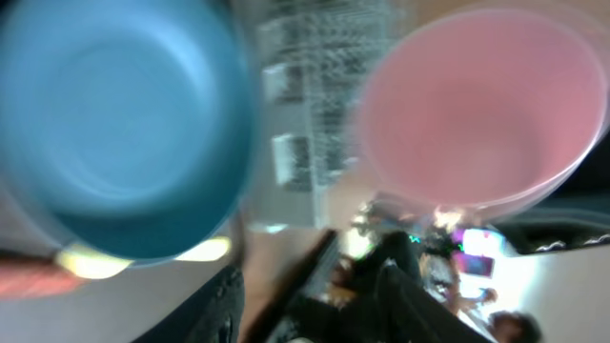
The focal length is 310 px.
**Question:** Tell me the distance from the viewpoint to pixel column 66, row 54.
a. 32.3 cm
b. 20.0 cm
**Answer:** b

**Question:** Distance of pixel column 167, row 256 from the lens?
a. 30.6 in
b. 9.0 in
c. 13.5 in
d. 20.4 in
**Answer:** b

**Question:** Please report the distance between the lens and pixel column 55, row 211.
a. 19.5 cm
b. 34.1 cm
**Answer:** a

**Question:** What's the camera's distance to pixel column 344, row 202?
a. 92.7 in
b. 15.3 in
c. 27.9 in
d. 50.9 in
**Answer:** c

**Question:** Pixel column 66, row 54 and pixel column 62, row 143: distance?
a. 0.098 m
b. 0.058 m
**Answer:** b

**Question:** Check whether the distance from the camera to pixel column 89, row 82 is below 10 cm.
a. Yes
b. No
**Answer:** b

